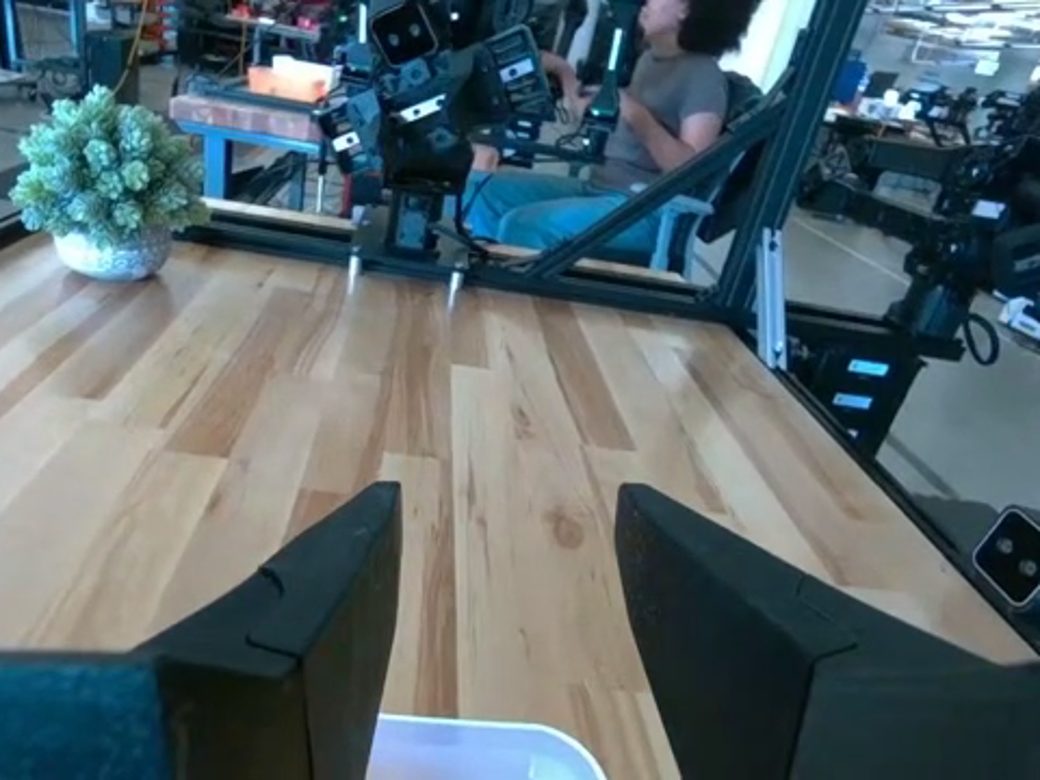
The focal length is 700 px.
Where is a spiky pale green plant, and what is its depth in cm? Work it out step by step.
Location: (109, 185)
Endpoints: (11, 190), (189, 144)
Size in the image = sqrt((189 - 11)^2 + (190 - 144)^2) = 184 px
True size ≈ 14.2 cm
Depth = focal length * true size / size in the image = 700 * 14.2 / 184 = 54.0 cm
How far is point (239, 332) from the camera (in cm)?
56.5
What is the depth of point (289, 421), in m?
0.461
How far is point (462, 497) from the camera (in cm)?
41.9
